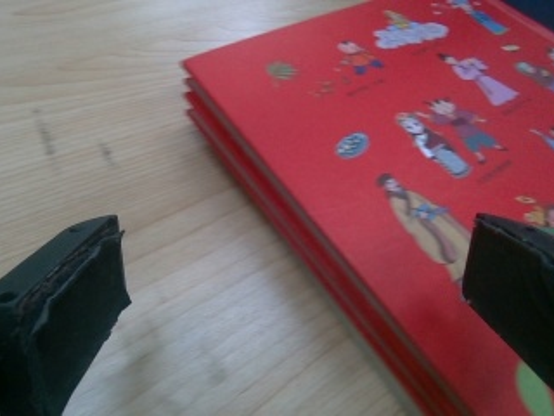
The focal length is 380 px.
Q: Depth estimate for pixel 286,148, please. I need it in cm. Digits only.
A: 13.4
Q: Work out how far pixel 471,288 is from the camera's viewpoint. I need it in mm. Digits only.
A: 91
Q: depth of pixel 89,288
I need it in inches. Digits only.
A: 2.8
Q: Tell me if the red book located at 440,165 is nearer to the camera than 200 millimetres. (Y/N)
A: Y
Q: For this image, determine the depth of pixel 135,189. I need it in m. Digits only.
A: 0.151
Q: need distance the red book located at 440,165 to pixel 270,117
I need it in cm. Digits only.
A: 6.4
